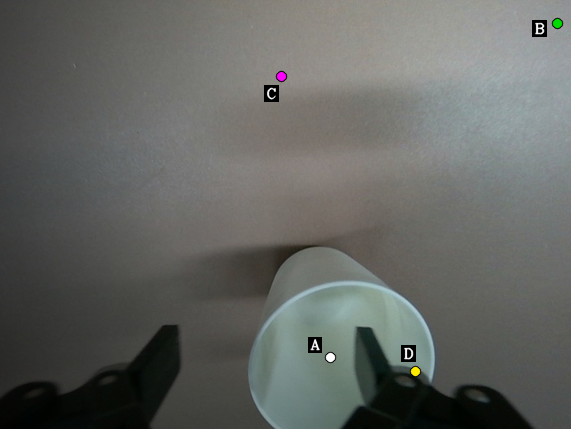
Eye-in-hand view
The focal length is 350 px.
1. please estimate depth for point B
193 mm
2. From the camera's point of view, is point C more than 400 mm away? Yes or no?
No
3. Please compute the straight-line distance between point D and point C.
159 mm
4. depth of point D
117 mm
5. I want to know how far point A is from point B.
227 mm
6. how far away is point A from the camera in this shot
198 mm
